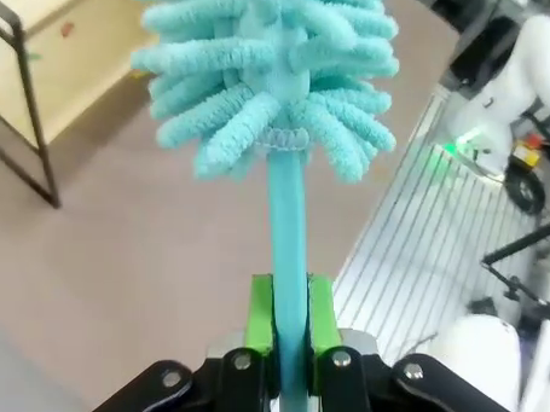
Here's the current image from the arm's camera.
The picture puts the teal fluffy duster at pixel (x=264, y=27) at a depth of 103 millimeters.
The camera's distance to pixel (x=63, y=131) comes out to 466 millimeters.
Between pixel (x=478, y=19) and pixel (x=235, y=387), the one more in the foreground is pixel (x=235, y=387).
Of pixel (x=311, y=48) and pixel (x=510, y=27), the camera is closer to pixel (x=311, y=48).
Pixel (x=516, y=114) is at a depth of 959 millimeters.
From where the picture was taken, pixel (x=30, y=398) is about 577 millimeters away.
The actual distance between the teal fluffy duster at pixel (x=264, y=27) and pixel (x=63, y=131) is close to 439 millimeters.
